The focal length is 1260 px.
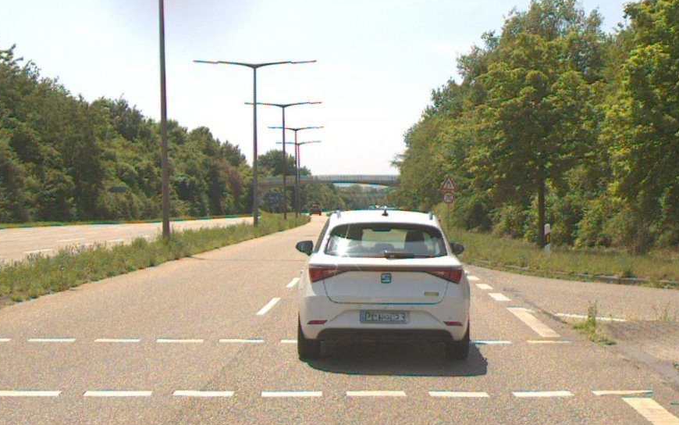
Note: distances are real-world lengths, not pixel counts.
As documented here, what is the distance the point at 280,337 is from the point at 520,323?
11.7 ft

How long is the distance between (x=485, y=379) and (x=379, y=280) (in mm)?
1268

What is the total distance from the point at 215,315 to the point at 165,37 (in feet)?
76.1

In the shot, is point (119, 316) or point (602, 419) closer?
point (602, 419)

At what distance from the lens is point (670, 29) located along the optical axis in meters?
34.0

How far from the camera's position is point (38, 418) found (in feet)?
29.7

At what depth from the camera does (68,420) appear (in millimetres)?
8915

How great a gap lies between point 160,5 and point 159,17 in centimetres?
38

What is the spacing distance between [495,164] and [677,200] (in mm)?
9923

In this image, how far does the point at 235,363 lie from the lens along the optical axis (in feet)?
39.9

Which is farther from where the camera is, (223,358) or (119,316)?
(119,316)

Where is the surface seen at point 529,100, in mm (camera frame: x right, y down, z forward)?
(6169, -3458, 40616)

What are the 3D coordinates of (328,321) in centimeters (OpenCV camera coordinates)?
(-10, 95, 1152)

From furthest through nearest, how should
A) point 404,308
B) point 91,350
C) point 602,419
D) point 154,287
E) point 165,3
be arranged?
1. point 165,3
2. point 154,287
3. point 91,350
4. point 404,308
5. point 602,419

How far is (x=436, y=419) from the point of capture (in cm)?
914

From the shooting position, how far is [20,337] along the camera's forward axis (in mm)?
14467

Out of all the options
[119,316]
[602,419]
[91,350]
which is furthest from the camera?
[119,316]

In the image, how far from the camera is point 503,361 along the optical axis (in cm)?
1256

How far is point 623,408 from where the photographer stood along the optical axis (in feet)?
31.2

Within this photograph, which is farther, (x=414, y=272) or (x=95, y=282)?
(x=95, y=282)

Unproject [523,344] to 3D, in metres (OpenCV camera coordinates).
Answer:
(2.04, 1.40, 13.95)

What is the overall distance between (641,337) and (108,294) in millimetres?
9808

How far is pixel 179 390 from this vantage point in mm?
10404
